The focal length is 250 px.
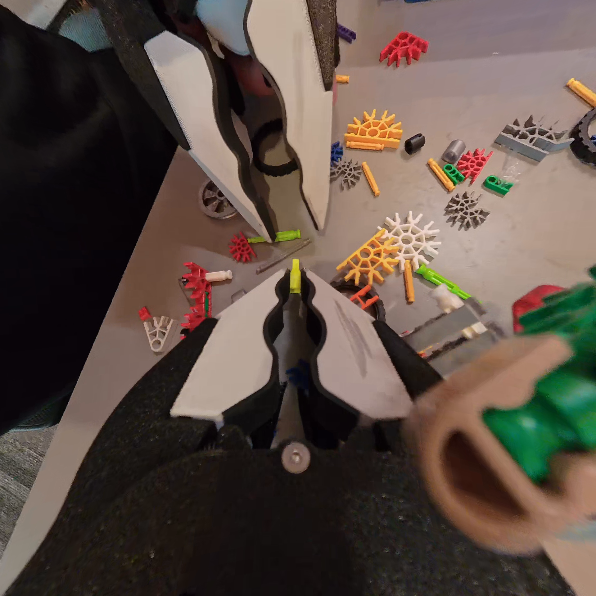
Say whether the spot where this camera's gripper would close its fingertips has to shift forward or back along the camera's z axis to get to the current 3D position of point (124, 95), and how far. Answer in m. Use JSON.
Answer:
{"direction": "forward", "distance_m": 0.040}

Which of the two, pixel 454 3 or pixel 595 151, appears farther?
pixel 454 3

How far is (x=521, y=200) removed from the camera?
148 millimetres

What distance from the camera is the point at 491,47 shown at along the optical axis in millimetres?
173

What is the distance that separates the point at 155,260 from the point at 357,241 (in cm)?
15.0

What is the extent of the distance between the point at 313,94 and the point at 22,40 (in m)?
0.194

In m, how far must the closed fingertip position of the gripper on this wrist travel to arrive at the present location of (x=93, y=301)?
0.156

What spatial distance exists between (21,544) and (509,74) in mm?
442

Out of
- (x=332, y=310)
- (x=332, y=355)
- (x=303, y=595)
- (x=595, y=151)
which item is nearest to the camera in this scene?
(x=303, y=595)

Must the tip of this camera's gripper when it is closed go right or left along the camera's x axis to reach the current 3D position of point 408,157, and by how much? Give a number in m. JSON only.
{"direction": "right", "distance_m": 0.074}

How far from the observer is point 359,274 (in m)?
0.157

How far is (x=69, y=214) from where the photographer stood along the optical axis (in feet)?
0.524

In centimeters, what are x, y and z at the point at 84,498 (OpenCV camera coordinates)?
(-4.1, 3.9, 4.8)

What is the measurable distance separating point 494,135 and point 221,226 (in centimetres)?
19.1

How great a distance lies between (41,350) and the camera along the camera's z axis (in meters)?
0.167

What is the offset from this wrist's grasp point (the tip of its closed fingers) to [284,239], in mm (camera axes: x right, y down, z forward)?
(-10, -25, 17)

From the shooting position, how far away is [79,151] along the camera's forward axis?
163mm

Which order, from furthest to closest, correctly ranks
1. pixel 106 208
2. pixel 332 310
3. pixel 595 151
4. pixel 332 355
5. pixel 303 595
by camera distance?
pixel 106 208 → pixel 595 151 → pixel 332 310 → pixel 332 355 → pixel 303 595

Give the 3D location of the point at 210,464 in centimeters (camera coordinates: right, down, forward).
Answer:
(-1.8, 3.3, 5.0)

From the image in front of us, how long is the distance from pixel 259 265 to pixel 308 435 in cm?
11.0

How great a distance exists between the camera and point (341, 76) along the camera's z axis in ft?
0.615

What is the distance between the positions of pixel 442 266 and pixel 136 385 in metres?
0.160

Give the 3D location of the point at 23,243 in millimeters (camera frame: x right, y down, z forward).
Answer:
(-157, -31, 143)

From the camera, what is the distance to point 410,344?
3.52 inches

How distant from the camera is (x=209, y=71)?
0.357 ft

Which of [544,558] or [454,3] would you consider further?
[454,3]

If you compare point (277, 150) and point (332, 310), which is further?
point (277, 150)
